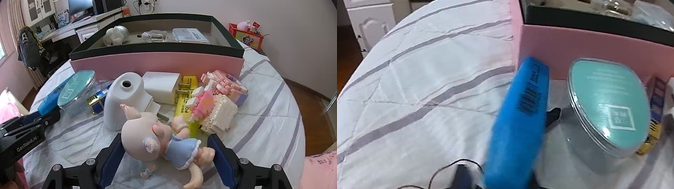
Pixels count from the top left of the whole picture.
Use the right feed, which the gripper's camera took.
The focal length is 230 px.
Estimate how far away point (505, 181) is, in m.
0.095
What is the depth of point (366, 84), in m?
0.165
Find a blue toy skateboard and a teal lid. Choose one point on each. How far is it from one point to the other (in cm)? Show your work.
Blue toy skateboard: at (520, 129), depth ≈ 10.8 cm
Teal lid: at (607, 110), depth ≈ 11.1 cm
Offset across the image ≈ 4.9 cm
Depth offset = 11.1 − 10.8 = 0.3 cm
Straight-line distance = √(offset across the image² + depth offset²) = √(4.9² + 0.3²) = 4.9 cm
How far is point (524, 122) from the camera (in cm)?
11.2
